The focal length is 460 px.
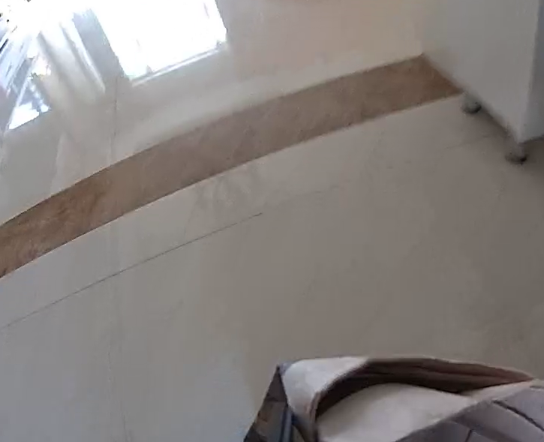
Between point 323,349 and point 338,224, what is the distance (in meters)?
0.310

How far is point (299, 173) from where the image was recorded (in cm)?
118.5

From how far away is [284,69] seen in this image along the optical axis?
1572 mm

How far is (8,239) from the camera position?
4.506ft

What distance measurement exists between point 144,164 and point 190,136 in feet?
0.549

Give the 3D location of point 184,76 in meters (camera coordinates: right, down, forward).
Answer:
(-0.347, -0.573, 1.733)

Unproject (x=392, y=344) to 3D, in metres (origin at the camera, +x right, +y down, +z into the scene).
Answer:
(0.223, 0.226, 0.817)

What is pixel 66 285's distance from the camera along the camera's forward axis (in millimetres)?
1143

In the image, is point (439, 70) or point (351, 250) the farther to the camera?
point (439, 70)

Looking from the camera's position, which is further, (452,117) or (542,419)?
(452,117)

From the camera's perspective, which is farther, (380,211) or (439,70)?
(439,70)

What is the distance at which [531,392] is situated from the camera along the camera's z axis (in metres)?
0.105

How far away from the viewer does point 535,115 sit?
929 millimetres

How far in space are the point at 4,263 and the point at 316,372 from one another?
147.2cm

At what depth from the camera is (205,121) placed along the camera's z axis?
1468mm

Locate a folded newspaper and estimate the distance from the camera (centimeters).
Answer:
(434, 422), 9.7 centimeters

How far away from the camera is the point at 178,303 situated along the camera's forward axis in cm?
100.5

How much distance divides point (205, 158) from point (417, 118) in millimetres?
610
